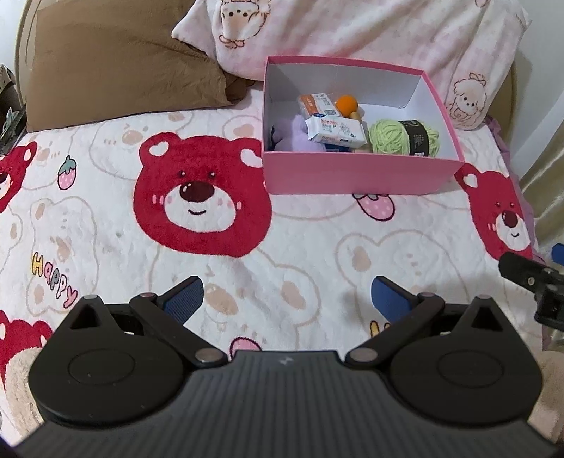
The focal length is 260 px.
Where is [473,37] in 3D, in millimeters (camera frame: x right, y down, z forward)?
(363, -355, 313)

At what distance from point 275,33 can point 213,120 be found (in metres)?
0.19

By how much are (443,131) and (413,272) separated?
228 millimetres

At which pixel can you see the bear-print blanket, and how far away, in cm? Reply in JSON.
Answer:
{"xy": [106, 225], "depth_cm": 35.0}

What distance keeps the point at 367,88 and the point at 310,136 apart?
0.590 feet

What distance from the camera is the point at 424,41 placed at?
35.1 centimetres

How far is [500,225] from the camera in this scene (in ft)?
1.22

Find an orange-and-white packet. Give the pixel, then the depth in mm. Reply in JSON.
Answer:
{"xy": [316, 104], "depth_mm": 412}

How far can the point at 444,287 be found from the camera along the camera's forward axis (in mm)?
331

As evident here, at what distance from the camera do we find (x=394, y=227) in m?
0.37

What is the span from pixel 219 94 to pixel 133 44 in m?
0.22

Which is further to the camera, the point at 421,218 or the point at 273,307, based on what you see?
the point at 421,218

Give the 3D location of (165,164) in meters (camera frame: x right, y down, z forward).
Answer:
(-0.202, -0.093, 0.400)

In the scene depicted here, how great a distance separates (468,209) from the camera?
1.261ft

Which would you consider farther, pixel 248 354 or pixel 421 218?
pixel 421 218

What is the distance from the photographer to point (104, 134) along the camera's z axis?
0.43 meters

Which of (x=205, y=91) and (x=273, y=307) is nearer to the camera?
(x=273, y=307)

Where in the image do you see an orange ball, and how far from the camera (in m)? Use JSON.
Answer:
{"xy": [346, 104], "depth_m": 0.423}

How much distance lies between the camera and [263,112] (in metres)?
0.33

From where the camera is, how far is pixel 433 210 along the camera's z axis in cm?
38.7
